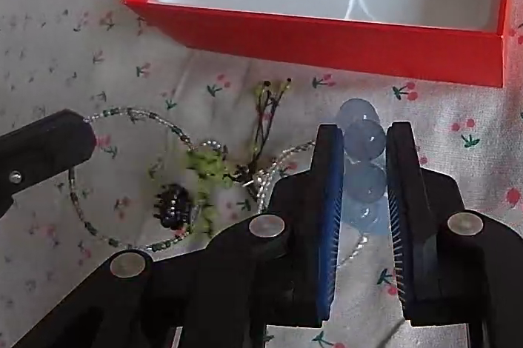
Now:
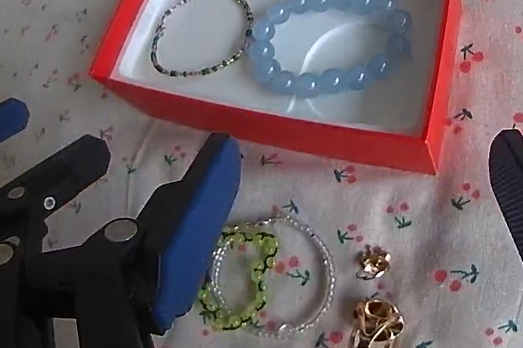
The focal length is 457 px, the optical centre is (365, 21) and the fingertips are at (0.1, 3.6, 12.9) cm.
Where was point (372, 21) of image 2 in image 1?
out of view
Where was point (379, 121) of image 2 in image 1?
[447, 21]
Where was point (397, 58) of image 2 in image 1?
out of view
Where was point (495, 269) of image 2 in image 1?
out of view
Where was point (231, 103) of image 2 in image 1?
[281, 13]
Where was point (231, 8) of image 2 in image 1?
out of view
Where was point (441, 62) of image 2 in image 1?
out of view
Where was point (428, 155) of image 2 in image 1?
[501, 56]
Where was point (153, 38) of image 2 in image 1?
out of view
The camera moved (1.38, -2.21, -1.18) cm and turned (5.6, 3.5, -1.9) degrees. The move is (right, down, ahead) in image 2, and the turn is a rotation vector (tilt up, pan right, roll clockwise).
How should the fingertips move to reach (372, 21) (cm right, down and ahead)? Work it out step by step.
Match in image 1: out of view, so can't triangulate
Estimated depth: about 21.4 cm
Right of the camera = (x - centre x) * depth / focal length = (372 - 365) * 21.4 / 457 = 0.3 cm
Down from the camera = (y - centre y) * depth / focal length = (21 - 21) * 21.4 / 457 = 0.0 cm
From the fingertips = (right, down, depth) - fingertips = (0.3, 0.0, 21.4) - (0.1, 3.6, 12.9) = (0.2, -3.6, 8.5) cm
Between the fingers? no
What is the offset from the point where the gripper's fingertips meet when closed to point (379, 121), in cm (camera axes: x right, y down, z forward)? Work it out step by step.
Match in image 1: (447, 21)
Lens distortion: small
Corrected for the turn = (447, 21) rotated by (-5.6, -3.5, 1.9) degrees = (418, 68)
Shift in y = 68 - 121 = -53 px
Pixels from centre = 68 - 21 = 47 px
Depth = (focal length * move down - pixels from centre * move ahead) / shift = (457 * (-2.21) - 47 * (-1.18)) / (-53) = (-1009.97 - (-55.46)) / (-53) = -954.51 / (-53) = 18.0 cm
Right of the camera = (x - centre x) * depth / focal length = (379 - 365) * 18.0 / 457 = 0.6 cm
Down from the camera = (y - centre y) * depth / focal length = (121 - 21) * 18.0 / 457 = 3.9 cm
From the fingertips = (right, down, depth) - fingertips = (0.6, 3.9, 18.0) - (0.1, 3.6, 12.9) = (0.5, 0.3, 5.1) cm
Between the fingers? no
